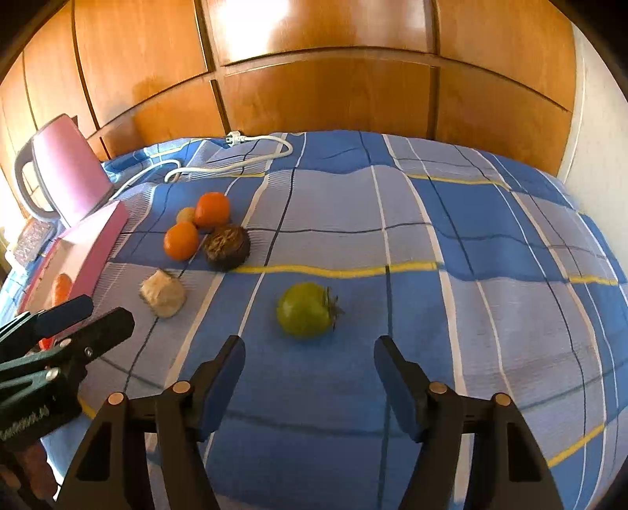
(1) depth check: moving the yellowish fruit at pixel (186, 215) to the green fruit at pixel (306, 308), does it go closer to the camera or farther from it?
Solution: closer
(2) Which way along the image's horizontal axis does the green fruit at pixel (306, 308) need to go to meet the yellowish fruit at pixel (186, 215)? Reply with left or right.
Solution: left
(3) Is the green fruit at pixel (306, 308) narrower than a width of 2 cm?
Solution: no
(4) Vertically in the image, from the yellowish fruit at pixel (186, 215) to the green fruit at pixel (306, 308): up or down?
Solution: down
